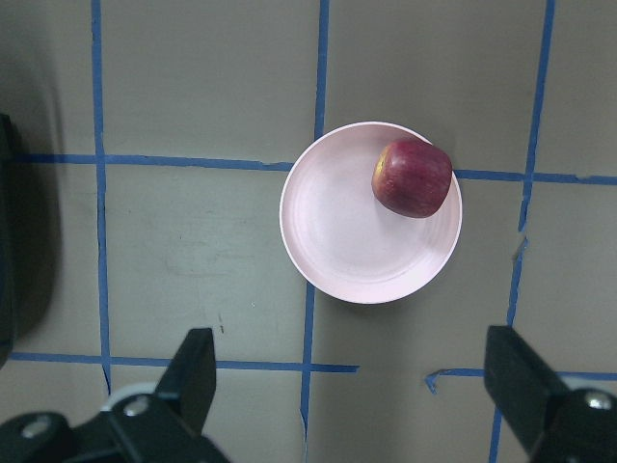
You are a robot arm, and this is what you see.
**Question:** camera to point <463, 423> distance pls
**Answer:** I'd estimate 55.6 cm.

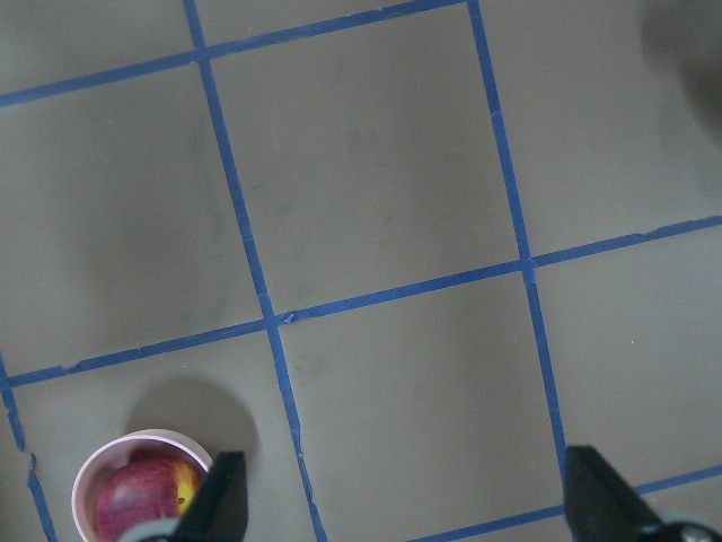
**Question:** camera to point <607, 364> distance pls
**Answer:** I'd estimate 48.1 cm.

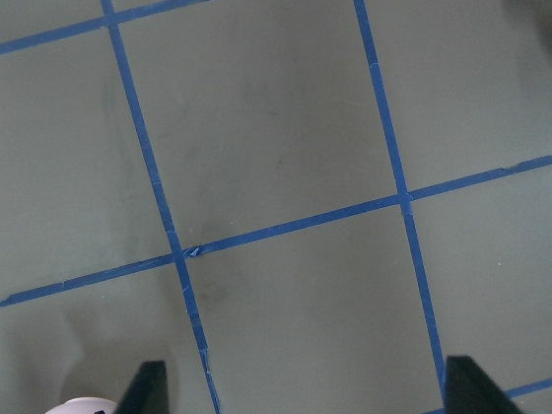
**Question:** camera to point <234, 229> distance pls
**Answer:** I'd estimate 45.8 cm.

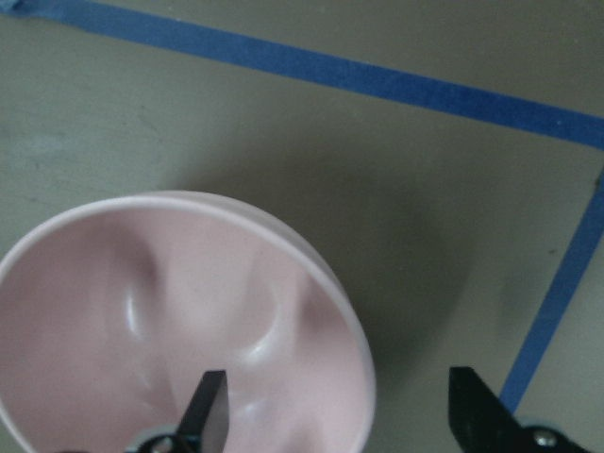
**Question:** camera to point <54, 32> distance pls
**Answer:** I'd estimate 15.2 cm.

